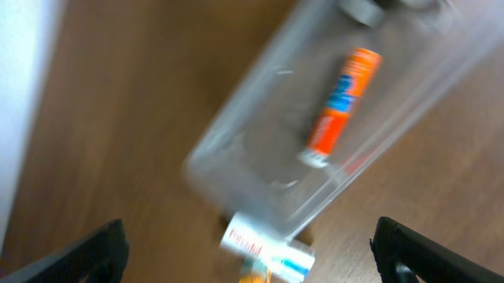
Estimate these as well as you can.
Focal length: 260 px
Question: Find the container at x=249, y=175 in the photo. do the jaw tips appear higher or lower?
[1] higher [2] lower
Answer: 2

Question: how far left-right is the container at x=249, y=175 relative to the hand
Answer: 6 mm to the left.

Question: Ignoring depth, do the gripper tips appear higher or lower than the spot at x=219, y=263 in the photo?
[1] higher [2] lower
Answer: 1

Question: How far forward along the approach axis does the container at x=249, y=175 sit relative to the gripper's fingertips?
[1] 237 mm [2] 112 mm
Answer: 1

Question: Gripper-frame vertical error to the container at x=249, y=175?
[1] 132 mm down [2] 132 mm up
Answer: 1

